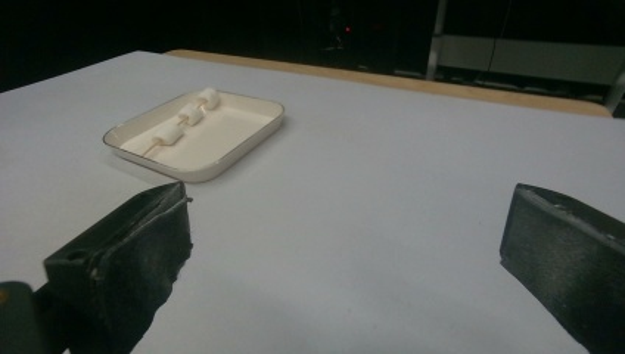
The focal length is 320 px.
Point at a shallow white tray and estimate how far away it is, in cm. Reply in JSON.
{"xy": [215, 142], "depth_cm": 33.6}
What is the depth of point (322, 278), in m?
0.198
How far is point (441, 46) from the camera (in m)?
1.600
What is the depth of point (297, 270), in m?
0.204
